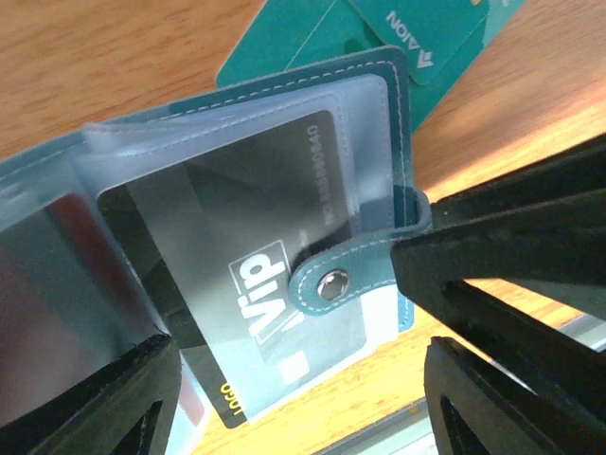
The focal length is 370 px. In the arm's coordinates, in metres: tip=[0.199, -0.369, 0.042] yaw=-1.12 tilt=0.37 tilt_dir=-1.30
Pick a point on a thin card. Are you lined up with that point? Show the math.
Thin card: at (213, 229)
Where the gripper would land: (285, 319)
Error right in the image: about -0.017 m
Error up in the image: about 0.033 m
Image right, in the arm's axes = (cos(yaw), sin(yaw)) = (cos(-1.12), sin(-1.12)) = (0.436, -0.900)
Image up, in the arm's axes = (-sin(yaw), cos(yaw)) = (0.900, 0.436)
Move = error right * image right + error up * image up = -0.017 * (0.436, -0.900) + 0.033 * (0.900, 0.436) = (0.022, 0.030) m
Goal = tip + move = (0.199, -0.369) + (0.022, 0.030) = (0.221, -0.339) m
Distance to move = sqrt(0.022^2 + 0.030^2) = 0.037 m
Lined up (within 0.02 m)? 0.037 >= 0.02, so no
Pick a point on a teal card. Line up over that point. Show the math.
Teal card: at (430, 28)
Where the gripper would land: (285, 319)
Error right in the image: about 0.043 m
Error up in the image: about 0.073 m
Image right, in the arm's axes = (cos(yaw), sin(yaw)) = (cos(-1.12), sin(-1.12)) = (0.436, -0.900)
Image up, in the arm's axes = (-sin(yaw), cos(yaw)) = (0.900, 0.436)
Move = error right * image right + error up * image up = 0.043 * (0.436, -0.900) + 0.073 * (0.900, 0.436) = (0.084, -0.007) m
Goal = tip + move = (0.199, -0.369) + (0.084, -0.007) = (0.283, -0.376) m
Distance to move = sqrt(0.084^2 + (-0.007)^2) = 0.084 m
Lined up before moving (within 0.02 m)? 0.084 >= 0.02, so no
